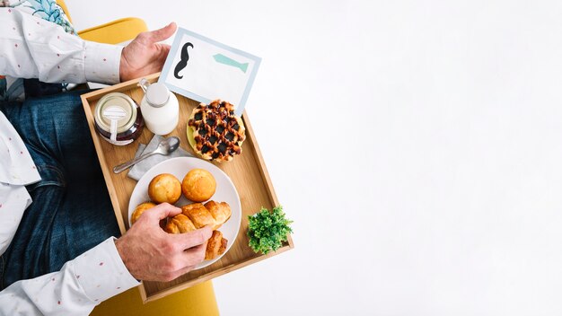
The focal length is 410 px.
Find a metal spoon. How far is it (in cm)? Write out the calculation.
Position in the image: (160, 150)
Edge pixels: (113, 171), (179, 140)
Size in the image = sqrt((179 - 113)^2 + (171 - 140)^2) = 73 px
Physical size ≈ 13.7 cm
Depth = focal length * physical size / size in the image = 410 * 13.7 / 73 = 76.9 cm
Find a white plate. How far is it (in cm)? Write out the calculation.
Position in the image: (217, 197)
Edge pixels: (146, 171), (241, 216)
Size in the image = sqrt((241 - 146)^2 + (216 - 171)^2) = 105 px
Physical size ≈ 19.5 cm
Depth = focal length * physical size / size in the image = 410 * 19.5 / 105 = 76.1 cm
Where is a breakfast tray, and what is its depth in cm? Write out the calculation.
Position in the image: (234, 169)
Edge pixels: (87, 93), (263, 258)
Size in the image = sqrt((263 - 87)^2 + (258 - 93)^2) = 241 px
Physical size ≈ 45.8 cm
Depth = focal length * physical size / size in the image = 410 * 45.8 / 241 = 77.9 cm
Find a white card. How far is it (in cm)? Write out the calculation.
Position in the image: (209, 70)
Edge pixels: (168, 57), (252, 83)
Size in the image = sqrt((252 - 168)^2 + (83 - 57)^2) = 88 px
Physical size ≈ 17.7 cm
Depth = focal length * physical size / size in the image = 410 * 17.7 / 88 = 82.5 cm
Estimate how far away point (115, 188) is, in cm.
75.7
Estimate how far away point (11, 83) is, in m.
0.834
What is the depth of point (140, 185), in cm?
74.4
